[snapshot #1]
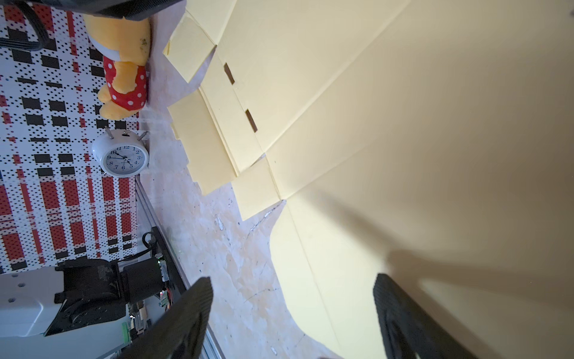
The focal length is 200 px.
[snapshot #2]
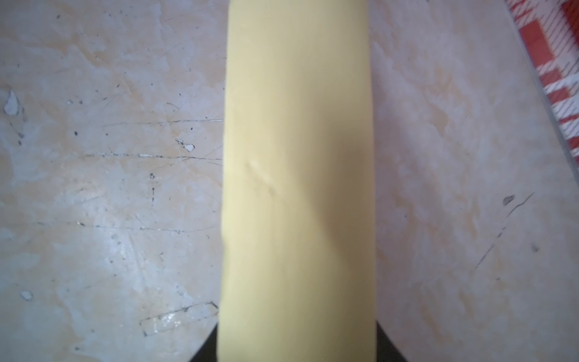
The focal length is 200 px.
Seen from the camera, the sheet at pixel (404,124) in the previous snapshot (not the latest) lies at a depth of 3.5 inches.
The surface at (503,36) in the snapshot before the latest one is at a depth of 2.6 inches.
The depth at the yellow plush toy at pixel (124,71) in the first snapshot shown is 13.2 inches.
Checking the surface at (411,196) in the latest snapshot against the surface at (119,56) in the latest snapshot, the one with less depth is the surface at (119,56) in the latest snapshot.
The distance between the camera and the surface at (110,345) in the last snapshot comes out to 5.9 inches.
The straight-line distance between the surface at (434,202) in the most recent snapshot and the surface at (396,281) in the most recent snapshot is 3.7 inches.
